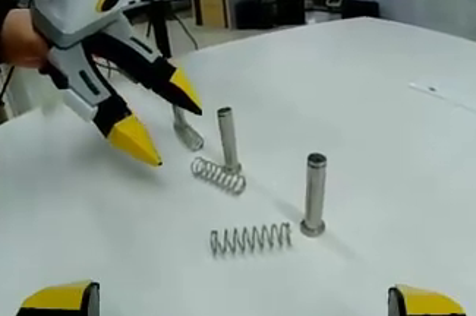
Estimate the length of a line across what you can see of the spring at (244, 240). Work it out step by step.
Actual size ~ 5.4 cm
Opposite edges: (210, 244), (290, 235)
Apparent size = sqrt((290 - 210)**2 + (244 - 235)**2) = 81 px
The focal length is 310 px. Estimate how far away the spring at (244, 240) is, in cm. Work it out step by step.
Depth = focal length * actual size / apparent size = 310 * 5.4 / 81 = 20.7 cm
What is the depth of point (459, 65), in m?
0.502
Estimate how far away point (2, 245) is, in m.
0.208
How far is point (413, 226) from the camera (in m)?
0.192
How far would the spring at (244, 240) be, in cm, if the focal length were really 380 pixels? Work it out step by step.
Depth = focal length * actual size / apparent size = 380 * 5.4 / 81 = 25.3 cm
